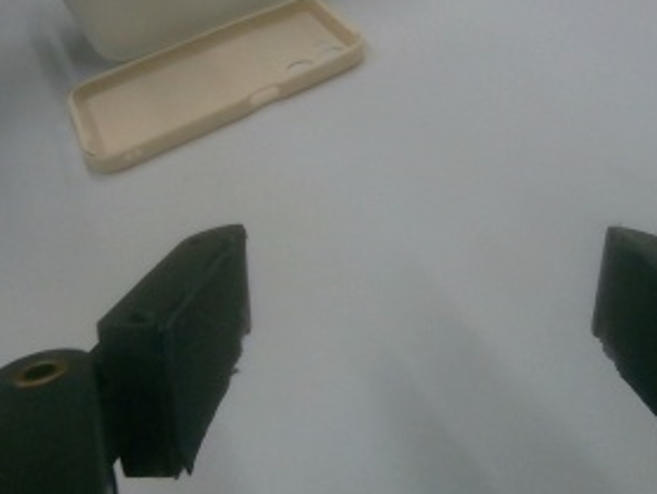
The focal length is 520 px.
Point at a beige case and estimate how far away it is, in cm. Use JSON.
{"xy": [192, 86], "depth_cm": 30.3}
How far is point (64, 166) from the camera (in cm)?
27.4
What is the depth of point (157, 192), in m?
0.255
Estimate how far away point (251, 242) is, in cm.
22.9
